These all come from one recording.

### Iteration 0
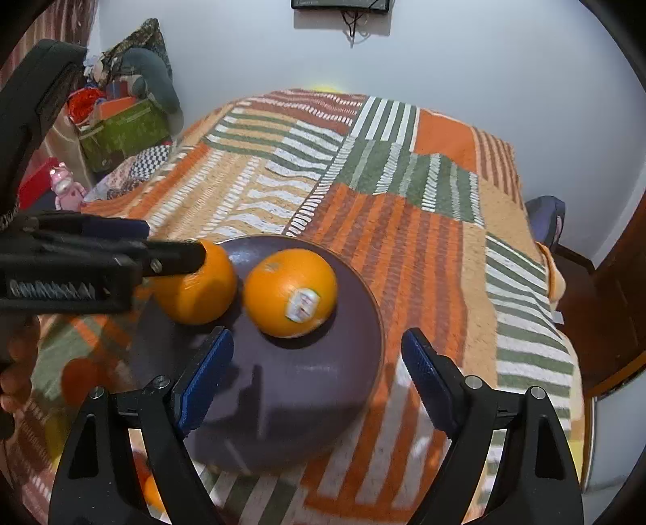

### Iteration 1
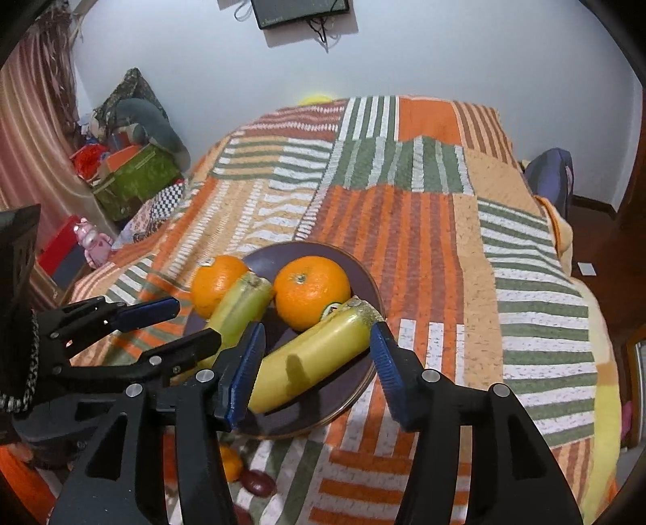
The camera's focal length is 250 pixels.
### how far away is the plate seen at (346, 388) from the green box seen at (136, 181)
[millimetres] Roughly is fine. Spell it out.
one thousand five hundred millimetres

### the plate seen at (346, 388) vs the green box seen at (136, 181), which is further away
the green box

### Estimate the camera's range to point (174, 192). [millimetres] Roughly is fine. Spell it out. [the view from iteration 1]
seven hundred thirty-five millimetres

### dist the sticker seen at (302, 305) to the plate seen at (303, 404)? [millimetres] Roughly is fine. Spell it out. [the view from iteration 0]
sixty-four millimetres

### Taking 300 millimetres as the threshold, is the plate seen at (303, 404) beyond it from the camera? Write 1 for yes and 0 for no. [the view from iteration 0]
0

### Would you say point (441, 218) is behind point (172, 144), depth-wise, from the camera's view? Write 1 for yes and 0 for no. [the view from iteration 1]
0

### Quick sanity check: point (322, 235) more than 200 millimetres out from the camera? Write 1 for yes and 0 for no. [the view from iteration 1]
1

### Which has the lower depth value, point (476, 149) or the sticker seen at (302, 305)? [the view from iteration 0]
the sticker seen at (302, 305)

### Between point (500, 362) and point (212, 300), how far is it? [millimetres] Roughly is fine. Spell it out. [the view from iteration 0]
two hundred thirty-two millimetres

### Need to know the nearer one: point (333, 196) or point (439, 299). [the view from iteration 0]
point (439, 299)

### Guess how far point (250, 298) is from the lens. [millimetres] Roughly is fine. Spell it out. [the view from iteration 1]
one hundred seventy-six millimetres

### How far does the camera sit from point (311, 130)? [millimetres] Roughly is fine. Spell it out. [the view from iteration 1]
three hundred ninety-nine millimetres

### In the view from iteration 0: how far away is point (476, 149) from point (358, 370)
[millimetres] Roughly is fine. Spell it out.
four hundred twenty-three millimetres

